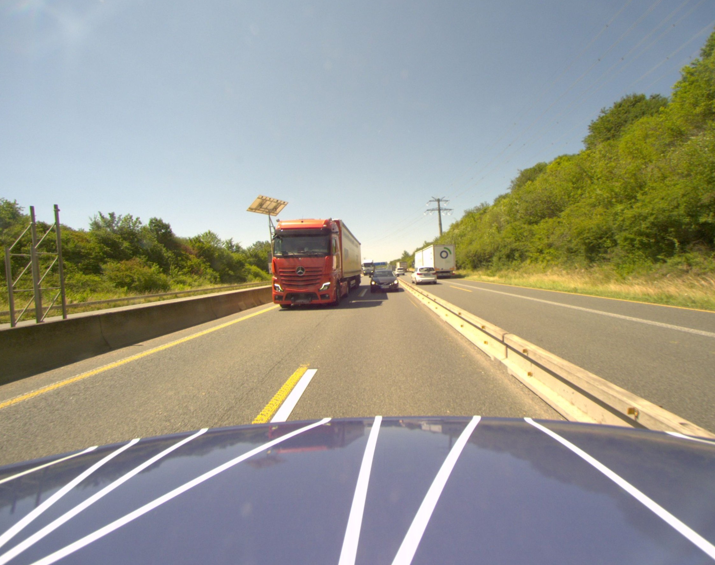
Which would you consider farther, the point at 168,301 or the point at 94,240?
the point at 94,240

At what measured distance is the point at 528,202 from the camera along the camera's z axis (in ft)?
91.8

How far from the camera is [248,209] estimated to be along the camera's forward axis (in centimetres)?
1924

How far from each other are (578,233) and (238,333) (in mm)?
18725

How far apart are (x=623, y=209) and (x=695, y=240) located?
375 centimetres

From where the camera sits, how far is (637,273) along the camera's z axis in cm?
1287

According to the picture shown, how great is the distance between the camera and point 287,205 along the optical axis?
21231mm

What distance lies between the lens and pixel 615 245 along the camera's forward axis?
14.9 meters

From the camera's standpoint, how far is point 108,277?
34.5 m

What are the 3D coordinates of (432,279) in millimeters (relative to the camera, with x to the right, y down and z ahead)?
(5826, -257, 21935)

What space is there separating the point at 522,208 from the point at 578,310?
70.0ft

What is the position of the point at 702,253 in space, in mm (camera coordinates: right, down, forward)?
(13798, -1130, 10544)

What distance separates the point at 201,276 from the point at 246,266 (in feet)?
51.7

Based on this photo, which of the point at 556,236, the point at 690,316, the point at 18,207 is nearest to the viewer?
the point at 690,316

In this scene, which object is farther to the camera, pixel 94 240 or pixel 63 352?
pixel 94 240

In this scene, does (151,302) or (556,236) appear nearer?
(556,236)

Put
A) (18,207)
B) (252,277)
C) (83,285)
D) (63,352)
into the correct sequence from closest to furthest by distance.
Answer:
(63,352)
(83,285)
(18,207)
(252,277)

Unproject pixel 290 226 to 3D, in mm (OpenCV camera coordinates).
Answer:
(-2614, -2242, 11762)

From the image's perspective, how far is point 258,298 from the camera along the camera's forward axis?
1472 cm

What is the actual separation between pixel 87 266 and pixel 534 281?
43540mm

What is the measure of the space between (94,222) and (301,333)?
45926 millimetres

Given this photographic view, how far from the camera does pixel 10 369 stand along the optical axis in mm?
5196

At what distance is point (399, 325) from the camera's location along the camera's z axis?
328 inches
